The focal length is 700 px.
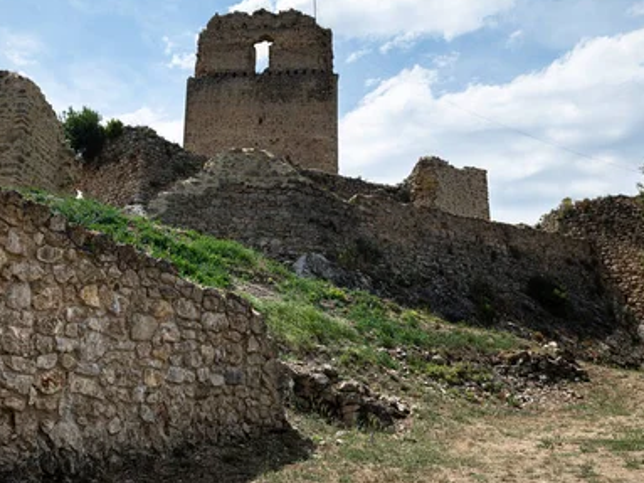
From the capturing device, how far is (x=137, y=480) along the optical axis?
529 centimetres

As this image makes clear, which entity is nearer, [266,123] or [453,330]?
[453,330]

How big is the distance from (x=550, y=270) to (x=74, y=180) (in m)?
14.6

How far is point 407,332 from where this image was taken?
13170mm

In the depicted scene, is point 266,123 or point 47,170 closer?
point 47,170

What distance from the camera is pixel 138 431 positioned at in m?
5.75

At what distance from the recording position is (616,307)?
22.6 metres

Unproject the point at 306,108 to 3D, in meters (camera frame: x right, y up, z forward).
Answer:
(-0.64, 5.58, 29.35)

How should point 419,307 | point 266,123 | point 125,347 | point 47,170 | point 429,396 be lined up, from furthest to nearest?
point 266,123 > point 419,307 > point 47,170 > point 429,396 > point 125,347

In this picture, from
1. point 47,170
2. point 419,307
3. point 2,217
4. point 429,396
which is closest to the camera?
point 2,217

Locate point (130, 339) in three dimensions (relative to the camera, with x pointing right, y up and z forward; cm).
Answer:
(-159, -81, 581)

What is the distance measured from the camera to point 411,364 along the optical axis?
1170 cm

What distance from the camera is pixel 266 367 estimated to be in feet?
24.5

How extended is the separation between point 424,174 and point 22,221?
21441 mm

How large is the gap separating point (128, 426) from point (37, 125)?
26.6 feet

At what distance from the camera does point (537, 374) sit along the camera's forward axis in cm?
1291

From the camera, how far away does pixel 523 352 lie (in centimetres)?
1331

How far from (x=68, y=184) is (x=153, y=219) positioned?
285cm

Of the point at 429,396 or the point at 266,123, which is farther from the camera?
the point at 266,123

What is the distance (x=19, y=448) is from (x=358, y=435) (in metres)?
4.14

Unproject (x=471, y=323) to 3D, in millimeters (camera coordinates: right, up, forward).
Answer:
(3622, -1989, 17250)

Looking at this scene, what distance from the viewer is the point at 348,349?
10.9 m

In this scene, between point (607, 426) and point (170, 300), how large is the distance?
268 inches
